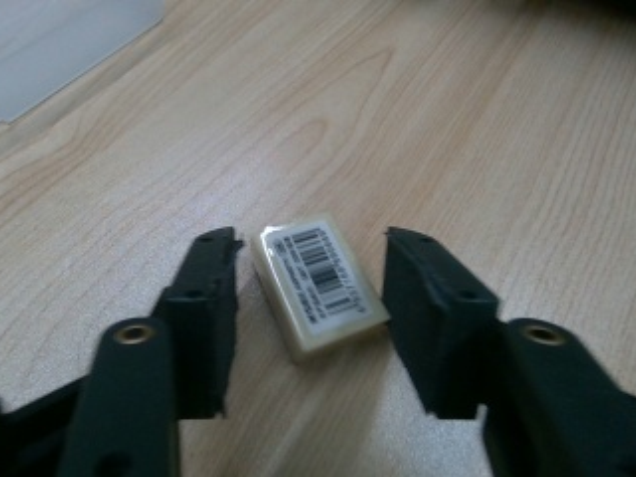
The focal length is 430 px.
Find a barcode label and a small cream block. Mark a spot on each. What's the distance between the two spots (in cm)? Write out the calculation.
Barcode label: at (317, 269), depth ~ 10.7 cm
Small cream block: at (324, 303), depth ~ 10.3 cm
Offset across the image ~ 0.8 cm
Depth offset = 10.7 - 10.3 = 0.4 cm
Total distance = sqrt(offset across the image**2 + depth offset**2) = sqrt(0.8**2 + 0.4**2) = 0.9 cm
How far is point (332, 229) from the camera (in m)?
0.113
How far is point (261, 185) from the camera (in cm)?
13.4
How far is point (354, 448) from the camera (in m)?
0.098
